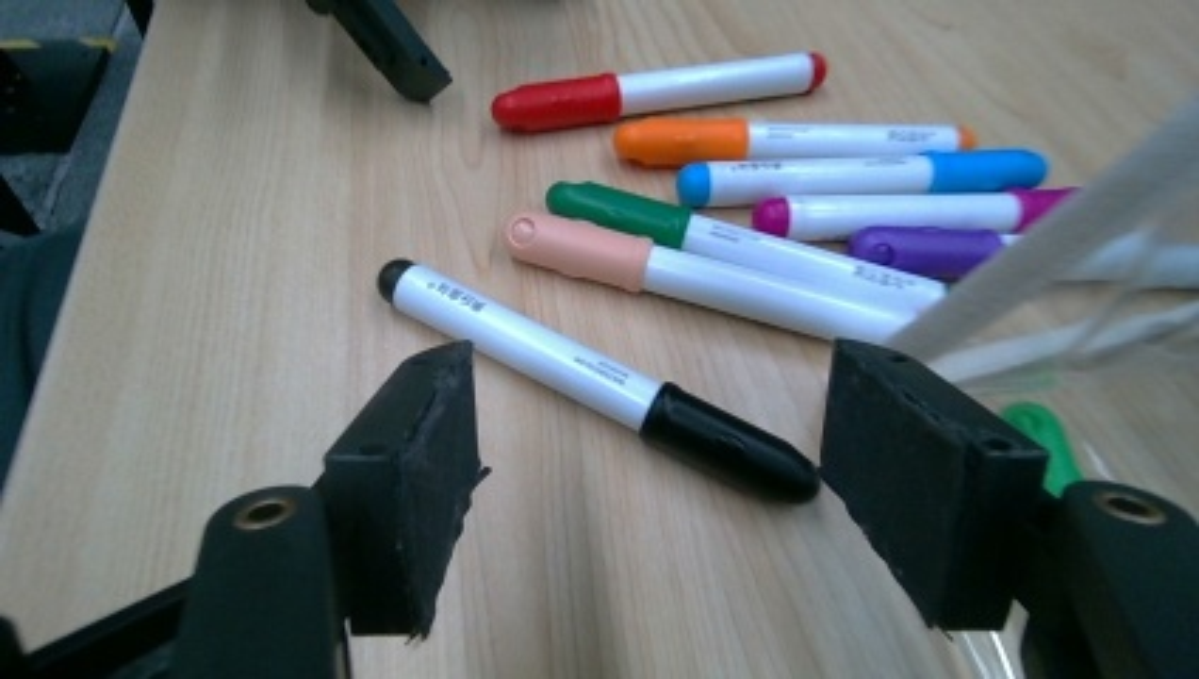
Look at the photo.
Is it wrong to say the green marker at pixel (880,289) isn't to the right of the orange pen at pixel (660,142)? yes
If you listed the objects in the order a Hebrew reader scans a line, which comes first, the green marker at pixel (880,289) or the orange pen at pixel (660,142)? the green marker
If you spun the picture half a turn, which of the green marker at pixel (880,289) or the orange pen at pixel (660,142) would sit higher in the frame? the green marker
